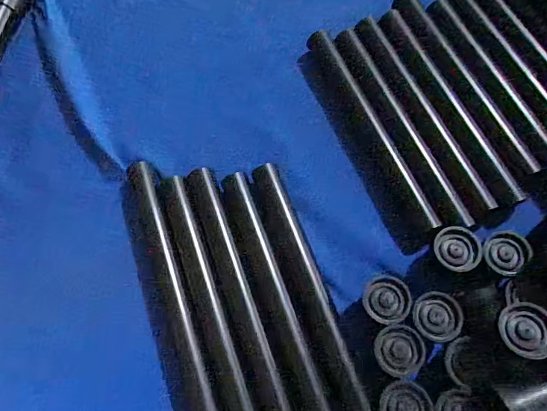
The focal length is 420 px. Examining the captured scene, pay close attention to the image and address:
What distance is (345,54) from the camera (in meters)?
0.408

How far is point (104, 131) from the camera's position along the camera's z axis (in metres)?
0.417

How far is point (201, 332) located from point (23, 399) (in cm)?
17.6

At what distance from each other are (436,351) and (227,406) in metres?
0.157

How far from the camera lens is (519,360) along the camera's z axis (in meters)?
0.281

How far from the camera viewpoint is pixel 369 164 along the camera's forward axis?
0.381 metres

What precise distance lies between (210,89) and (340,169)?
16.4 cm

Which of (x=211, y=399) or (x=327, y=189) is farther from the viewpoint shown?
(x=327, y=189)

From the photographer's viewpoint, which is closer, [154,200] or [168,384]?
[168,384]

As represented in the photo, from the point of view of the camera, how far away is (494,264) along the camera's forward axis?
318 mm

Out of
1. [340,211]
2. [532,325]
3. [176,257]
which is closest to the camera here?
[532,325]

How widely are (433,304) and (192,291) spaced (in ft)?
0.604

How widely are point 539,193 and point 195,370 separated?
0.312 m

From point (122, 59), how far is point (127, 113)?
0.067 meters

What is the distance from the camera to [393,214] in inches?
14.30

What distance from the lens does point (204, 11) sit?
0.470 meters

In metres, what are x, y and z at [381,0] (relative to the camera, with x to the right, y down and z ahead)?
(0.106, -0.201, 0.415)

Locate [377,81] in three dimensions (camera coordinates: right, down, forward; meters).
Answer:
(0.098, -0.115, 0.395)

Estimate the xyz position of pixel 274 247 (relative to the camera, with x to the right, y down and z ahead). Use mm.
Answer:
(1, 35, 347)

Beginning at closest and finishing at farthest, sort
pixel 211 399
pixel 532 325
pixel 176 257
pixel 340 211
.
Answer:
1. pixel 532 325
2. pixel 211 399
3. pixel 176 257
4. pixel 340 211

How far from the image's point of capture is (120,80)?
1.458ft

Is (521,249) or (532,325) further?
(521,249)

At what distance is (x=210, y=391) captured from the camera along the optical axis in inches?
12.29
